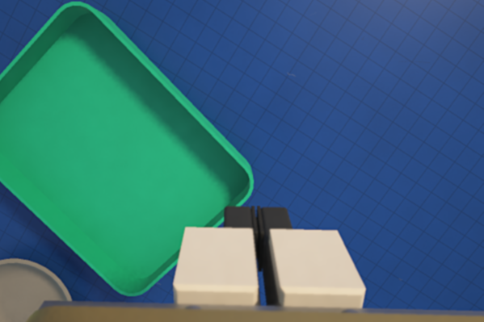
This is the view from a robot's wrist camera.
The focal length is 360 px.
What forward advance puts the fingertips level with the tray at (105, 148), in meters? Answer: 0.113 m
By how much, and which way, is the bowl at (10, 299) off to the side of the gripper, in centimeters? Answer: Left 16.9 cm
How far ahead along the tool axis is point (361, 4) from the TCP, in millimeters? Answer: 131 mm
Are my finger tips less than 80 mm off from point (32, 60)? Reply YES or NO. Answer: NO
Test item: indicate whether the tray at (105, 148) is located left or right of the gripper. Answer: Left
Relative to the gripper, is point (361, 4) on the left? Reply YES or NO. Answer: NO
